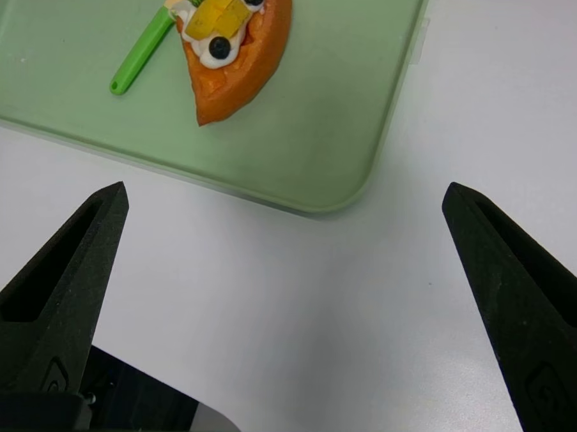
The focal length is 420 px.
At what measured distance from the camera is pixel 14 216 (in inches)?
13.24

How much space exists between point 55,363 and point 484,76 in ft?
0.87

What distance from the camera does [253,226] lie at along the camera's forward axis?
0.919ft

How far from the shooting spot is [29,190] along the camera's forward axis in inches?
13.21

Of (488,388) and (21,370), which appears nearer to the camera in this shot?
(21,370)

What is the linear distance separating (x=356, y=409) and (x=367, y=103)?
0.19m

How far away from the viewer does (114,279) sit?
303 mm

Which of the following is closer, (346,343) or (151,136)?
(346,343)

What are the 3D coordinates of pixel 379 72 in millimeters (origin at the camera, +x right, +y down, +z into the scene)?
(58, -92, 271)

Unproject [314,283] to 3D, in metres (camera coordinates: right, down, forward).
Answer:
(0.015, 0.043, 0.265)

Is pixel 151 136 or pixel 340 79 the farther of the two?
pixel 151 136

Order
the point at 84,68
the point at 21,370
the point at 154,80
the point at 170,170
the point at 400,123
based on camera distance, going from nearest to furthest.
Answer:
the point at 21,370 < the point at 400,123 < the point at 170,170 < the point at 154,80 < the point at 84,68

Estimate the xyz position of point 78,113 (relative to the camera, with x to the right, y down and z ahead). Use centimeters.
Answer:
(-17.5, -8.6, 33.0)

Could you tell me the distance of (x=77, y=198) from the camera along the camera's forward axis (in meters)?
0.32

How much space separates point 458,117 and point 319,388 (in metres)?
0.18

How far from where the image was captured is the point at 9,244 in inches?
13.15

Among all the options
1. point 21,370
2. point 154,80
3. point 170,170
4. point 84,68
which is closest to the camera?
point 21,370

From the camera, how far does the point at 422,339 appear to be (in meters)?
0.24

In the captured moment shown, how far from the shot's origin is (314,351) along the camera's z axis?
260mm

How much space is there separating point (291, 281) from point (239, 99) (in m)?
0.12

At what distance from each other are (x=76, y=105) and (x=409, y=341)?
309mm

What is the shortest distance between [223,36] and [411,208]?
153 millimetres

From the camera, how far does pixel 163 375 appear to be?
0.928 ft
